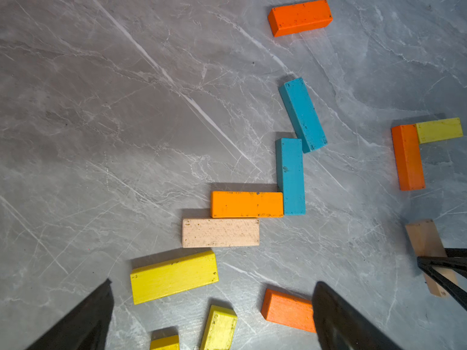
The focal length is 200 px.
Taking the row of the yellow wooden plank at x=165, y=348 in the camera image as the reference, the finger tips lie above it.
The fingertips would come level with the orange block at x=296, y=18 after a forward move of 27 cm.
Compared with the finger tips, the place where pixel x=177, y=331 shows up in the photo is lower.
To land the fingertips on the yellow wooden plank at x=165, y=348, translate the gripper 5 cm left, 15 cm down and 5 cm forward.
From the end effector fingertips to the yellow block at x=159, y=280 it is 13 cm.
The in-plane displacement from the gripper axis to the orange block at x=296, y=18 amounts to 11 cm right and 14 cm up.
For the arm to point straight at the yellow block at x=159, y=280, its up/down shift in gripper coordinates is 9 cm down.
